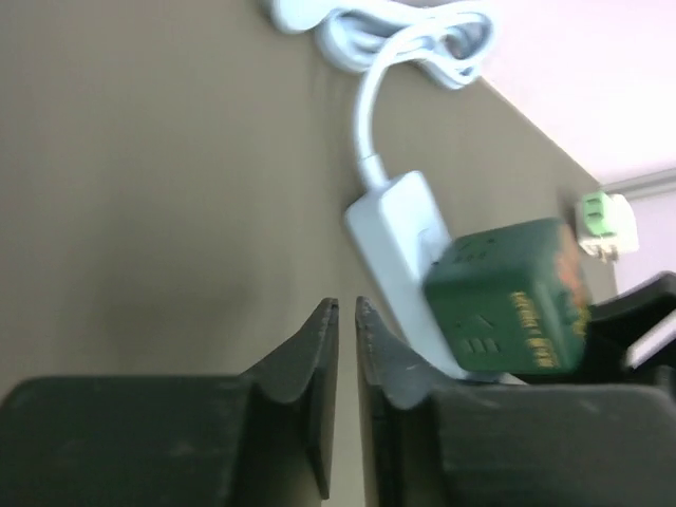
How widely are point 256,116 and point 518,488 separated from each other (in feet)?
0.594

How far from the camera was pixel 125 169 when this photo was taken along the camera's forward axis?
0.139 m

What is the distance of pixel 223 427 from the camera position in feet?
0.104

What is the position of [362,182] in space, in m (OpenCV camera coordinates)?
(0.011, -0.040, 0.230)

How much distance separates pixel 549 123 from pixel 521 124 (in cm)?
5.9

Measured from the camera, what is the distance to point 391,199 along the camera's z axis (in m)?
0.200

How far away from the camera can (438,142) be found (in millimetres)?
301

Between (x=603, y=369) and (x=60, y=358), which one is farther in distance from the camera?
(x=603, y=369)

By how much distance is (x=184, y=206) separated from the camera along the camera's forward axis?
0.501 ft

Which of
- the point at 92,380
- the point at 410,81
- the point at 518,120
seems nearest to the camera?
the point at 92,380

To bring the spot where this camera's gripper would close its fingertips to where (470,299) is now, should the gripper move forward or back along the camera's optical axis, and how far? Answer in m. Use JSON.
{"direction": "forward", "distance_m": 0.037}

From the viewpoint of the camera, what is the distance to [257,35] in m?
0.192

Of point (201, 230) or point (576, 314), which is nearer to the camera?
point (201, 230)

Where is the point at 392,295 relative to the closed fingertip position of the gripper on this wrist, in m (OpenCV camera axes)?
(0.025, 0.002, 0.068)

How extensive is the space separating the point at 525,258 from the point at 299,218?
0.101 metres

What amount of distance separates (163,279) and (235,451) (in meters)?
0.125

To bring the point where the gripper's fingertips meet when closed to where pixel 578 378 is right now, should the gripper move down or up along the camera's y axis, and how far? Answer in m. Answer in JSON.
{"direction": "down", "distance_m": 0.050}

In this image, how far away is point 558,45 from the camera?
34.4cm

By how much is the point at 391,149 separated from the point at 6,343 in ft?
0.685

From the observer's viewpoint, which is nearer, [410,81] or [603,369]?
[603,369]

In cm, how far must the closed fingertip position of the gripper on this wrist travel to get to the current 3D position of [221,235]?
5.7

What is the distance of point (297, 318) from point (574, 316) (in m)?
0.123

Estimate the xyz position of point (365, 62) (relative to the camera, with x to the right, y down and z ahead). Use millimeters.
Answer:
(12, -106, 227)

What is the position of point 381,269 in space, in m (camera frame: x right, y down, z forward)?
(0.020, 0.008, 0.213)

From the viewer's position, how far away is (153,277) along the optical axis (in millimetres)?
141

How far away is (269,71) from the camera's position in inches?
7.65

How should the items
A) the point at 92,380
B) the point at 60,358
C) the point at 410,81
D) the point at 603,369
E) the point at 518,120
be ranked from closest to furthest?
the point at 92,380
the point at 60,358
the point at 603,369
the point at 410,81
the point at 518,120
